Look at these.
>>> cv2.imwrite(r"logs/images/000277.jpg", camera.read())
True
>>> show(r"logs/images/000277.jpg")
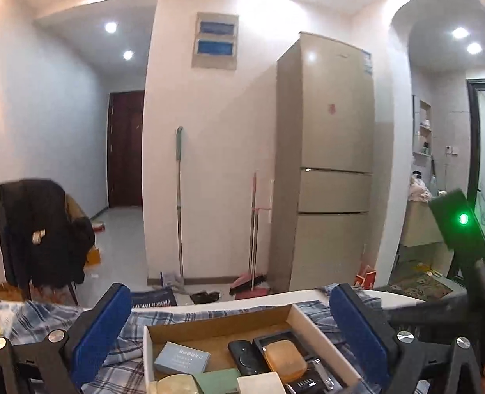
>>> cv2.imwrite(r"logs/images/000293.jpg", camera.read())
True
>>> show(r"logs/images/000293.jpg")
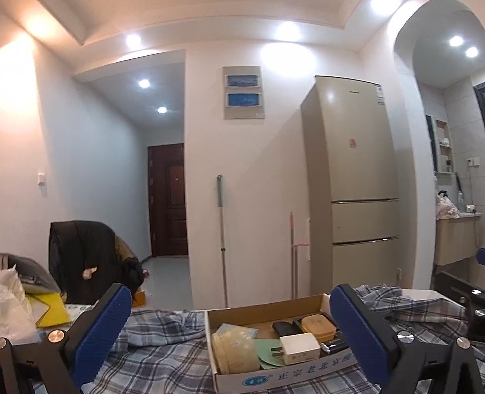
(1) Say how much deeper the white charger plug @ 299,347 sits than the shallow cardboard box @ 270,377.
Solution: 5cm
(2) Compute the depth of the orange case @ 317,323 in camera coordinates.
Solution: 33cm
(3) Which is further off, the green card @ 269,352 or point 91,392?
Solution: The green card @ 269,352
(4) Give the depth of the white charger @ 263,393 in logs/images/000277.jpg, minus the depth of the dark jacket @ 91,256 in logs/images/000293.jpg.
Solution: -105cm
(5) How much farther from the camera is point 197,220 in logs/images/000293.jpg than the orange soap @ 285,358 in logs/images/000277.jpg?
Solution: 154cm
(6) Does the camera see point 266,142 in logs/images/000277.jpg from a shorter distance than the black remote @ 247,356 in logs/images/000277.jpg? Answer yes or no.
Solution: No
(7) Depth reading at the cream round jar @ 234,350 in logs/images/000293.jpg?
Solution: 23cm
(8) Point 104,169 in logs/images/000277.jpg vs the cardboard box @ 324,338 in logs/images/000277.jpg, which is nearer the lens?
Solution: The cardboard box @ 324,338 in logs/images/000277.jpg
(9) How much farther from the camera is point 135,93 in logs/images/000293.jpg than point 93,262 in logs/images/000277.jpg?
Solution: 86cm
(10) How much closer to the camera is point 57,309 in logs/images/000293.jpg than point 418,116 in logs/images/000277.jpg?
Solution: 162cm
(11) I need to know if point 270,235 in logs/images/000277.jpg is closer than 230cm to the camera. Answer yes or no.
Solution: Yes
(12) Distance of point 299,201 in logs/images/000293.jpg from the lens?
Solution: 182cm
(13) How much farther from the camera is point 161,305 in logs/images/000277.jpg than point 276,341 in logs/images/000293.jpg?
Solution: 114cm
